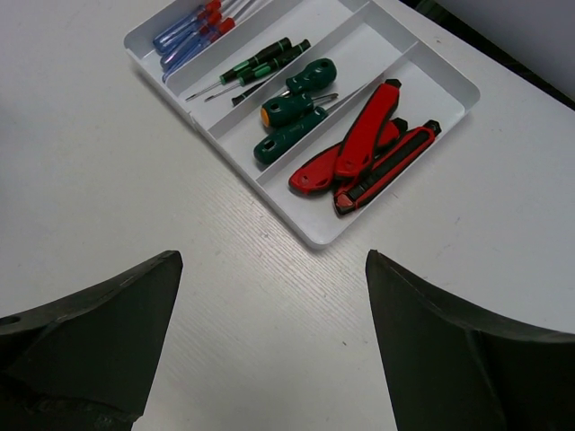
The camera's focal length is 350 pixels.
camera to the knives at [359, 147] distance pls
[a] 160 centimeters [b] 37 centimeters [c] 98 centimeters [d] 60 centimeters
[b] 37 centimeters
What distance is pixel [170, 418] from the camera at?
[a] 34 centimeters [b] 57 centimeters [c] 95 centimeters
[a] 34 centimeters
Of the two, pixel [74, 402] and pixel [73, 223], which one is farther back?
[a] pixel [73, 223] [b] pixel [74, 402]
[a] pixel [73, 223]
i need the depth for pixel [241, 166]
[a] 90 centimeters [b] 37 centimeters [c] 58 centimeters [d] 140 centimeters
[b] 37 centimeters
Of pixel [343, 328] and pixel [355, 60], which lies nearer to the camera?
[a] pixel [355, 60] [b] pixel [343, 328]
[b] pixel [343, 328]
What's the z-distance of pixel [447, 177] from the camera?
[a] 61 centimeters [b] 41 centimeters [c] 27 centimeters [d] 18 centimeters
[b] 41 centimeters
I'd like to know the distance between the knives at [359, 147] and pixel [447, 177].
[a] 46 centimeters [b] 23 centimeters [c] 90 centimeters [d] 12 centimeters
[d] 12 centimeters
